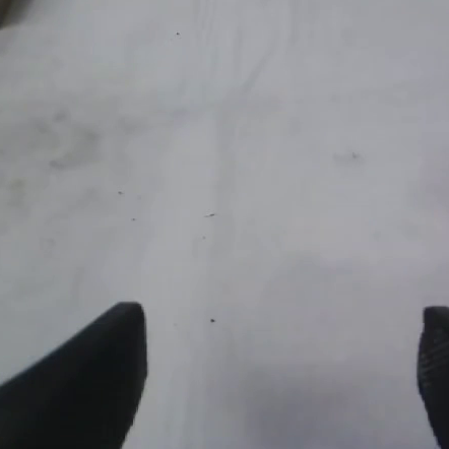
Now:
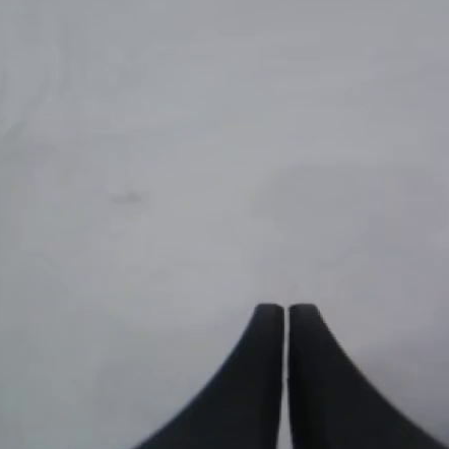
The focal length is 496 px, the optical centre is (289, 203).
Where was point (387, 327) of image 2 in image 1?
out of view
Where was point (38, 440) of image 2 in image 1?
[261, 369]
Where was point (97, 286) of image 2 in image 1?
[316, 238]
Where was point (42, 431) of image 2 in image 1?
[265, 361]
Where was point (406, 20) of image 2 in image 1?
out of view
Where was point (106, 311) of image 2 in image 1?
[324, 262]
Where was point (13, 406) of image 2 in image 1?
[241, 334]
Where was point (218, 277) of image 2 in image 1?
[437, 249]
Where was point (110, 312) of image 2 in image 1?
[328, 264]
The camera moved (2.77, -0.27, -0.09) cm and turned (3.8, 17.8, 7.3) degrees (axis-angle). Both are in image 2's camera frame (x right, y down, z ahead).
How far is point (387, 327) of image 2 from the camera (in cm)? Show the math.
Match in image 1: out of view, so can't triangulate
Estimated depth: about 19.5 cm
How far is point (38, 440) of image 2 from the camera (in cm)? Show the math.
Match in image 1: (261, 369)
Lens distortion: small
Without the rotation = (261, 369) rotated by (-3.8, -17.8, -7.3) degrees = (122, 431)
Parallax in x = 122 - 38 = 84 px
Pixels from centre = 122 - 289 = -167 px
Depth = (focal length * move right - pixels from centre * move ahead) / parallax = (496 * 2.77 - (-167) * (-0.09)) / 84 = (1373.92 - 15.03) / 84 = 1358.89 / 84 = 16.2 cm
